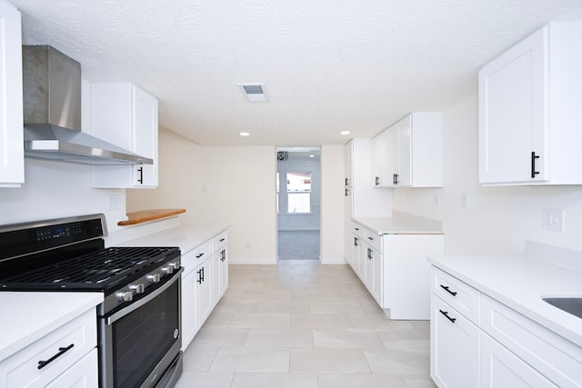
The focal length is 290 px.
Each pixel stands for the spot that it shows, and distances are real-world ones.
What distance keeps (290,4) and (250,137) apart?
3.18 m

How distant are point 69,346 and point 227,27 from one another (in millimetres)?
1521

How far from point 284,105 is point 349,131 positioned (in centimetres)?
147

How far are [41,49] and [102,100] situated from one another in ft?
1.90

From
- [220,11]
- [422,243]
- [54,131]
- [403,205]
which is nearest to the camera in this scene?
[220,11]

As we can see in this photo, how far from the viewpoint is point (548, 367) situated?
1.01 meters

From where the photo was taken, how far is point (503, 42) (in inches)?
60.4

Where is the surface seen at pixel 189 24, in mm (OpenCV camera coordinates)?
(-485, -810, 1365)

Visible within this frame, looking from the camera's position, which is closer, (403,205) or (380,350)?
(380,350)

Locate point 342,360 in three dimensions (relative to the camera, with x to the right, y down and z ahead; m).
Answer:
(0.41, 1.32, 2.27)

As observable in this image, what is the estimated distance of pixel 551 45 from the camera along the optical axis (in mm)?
1367

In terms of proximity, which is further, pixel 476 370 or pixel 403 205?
pixel 403 205

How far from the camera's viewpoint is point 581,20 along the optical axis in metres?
1.34

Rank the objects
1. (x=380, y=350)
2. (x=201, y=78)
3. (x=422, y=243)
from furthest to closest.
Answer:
(x=422, y=243), (x=380, y=350), (x=201, y=78)

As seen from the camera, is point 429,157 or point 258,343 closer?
point 258,343

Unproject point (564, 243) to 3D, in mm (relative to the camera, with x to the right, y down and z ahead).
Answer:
(1545, 283, 1612)

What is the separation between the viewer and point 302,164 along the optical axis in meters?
9.30

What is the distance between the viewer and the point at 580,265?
4.99 feet

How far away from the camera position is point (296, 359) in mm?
2285

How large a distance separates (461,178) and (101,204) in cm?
310

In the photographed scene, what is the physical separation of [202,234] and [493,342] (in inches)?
95.9

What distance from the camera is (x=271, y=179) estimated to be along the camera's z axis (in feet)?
17.1

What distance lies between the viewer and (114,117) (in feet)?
6.99
